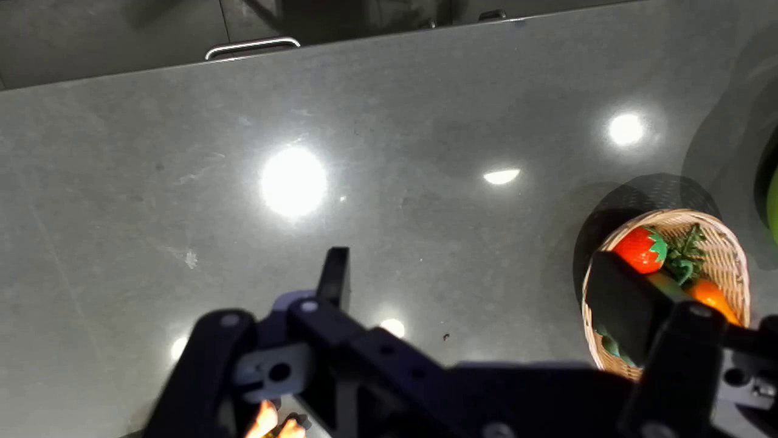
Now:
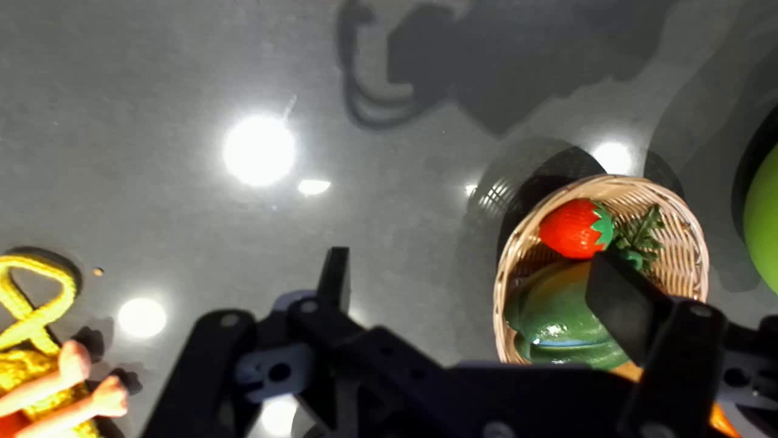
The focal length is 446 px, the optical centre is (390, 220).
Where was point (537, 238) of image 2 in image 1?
hidden
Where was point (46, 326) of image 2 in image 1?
hidden
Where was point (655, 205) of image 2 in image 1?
[696, 224]
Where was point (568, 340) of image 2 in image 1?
hidden
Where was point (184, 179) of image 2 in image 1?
hidden
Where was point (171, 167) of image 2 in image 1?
[321, 258]
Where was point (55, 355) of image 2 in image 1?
hidden
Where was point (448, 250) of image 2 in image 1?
[534, 280]
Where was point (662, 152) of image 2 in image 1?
[692, 176]
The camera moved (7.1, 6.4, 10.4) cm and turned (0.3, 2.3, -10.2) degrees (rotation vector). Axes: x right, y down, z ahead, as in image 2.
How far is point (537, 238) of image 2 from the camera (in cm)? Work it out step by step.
Match in image 1: hidden, so can't triangulate
Depth by eye: about 34.9 cm
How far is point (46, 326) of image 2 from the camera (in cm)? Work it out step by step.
Match in image 1: hidden, so can't triangulate
Depth by eye: about 36.7 cm
